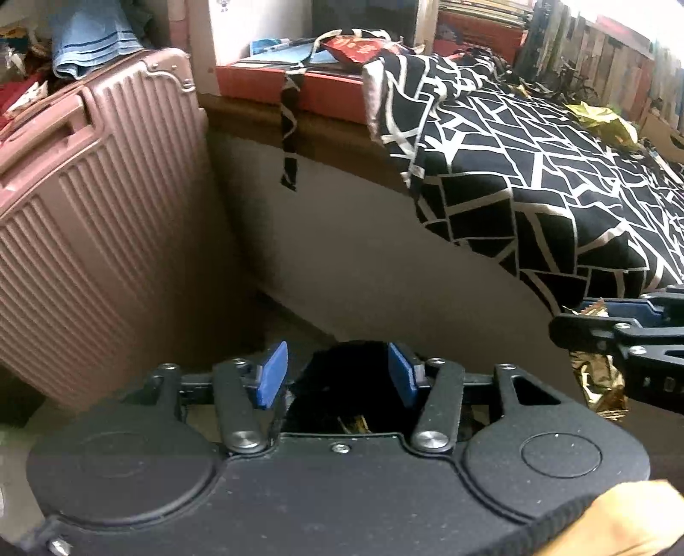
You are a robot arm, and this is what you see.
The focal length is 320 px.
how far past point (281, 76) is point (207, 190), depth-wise 4.7 inches
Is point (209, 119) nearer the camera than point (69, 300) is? no
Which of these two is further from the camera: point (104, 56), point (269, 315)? point (269, 315)
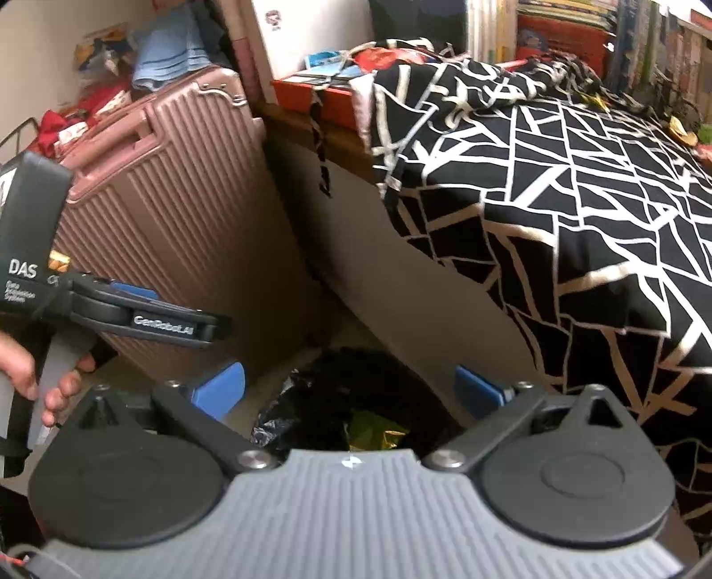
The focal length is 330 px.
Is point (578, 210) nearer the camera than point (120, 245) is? yes
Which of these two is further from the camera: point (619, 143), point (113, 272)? point (113, 272)
